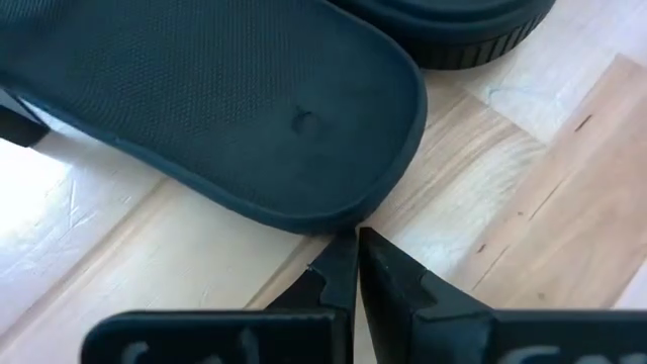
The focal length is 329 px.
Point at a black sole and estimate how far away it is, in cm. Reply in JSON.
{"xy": [211, 111], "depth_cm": 11.7}
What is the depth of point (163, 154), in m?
0.11
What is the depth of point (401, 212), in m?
0.11
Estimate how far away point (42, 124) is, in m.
0.13
